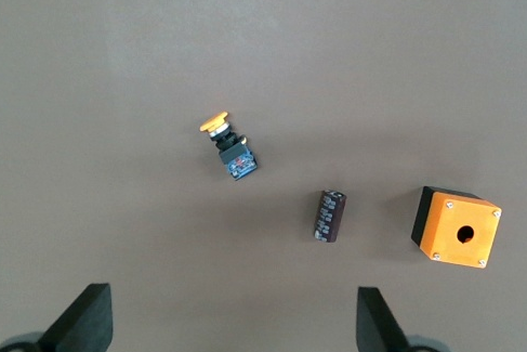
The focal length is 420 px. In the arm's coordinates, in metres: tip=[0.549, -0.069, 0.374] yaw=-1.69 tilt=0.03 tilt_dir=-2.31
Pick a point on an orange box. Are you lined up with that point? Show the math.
Orange box: at (456, 223)
Spot straight below the gripper: (247, 156)
Offset right in the image ≈ 0.246 m
Offset up in the image ≈ -0.078 m
Image right, in the arm's axes = (cos(yaw), sin(yaw)) = (cos(-1.69), sin(-1.69)) = (-0.119, -0.993)
Image up, in the arm's axes = (-sin(yaw), cos(yaw)) = (0.993, -0.119)
Move = offset right × image right + offset up × image up = 0.246 × (-0.119, -0.993) + (-0.078) × (0.993, -0.119) = (-0.107, -0.235) m
Goal = tip + move = (0.549, -0.069) + (-0.107, -0.235) = (0.442, -0.304) m
Distance to move = √((-0.107)² + (-0.235)²) = 0.258 m
Lined up (within 0.02 m)? 0.258 ≥ 0.02, so no
